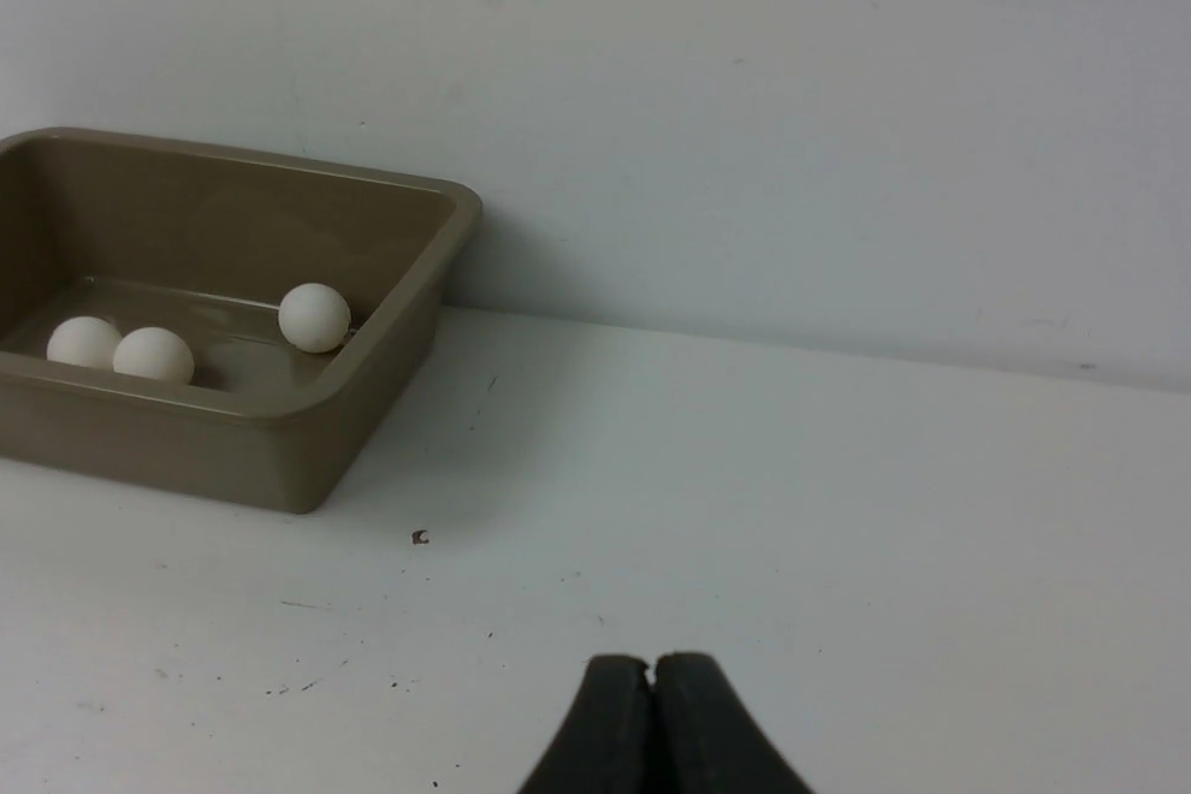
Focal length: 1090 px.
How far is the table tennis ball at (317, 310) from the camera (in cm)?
63.4
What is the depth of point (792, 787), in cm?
8.7
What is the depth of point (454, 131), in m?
0.619
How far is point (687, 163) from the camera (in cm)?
60.4
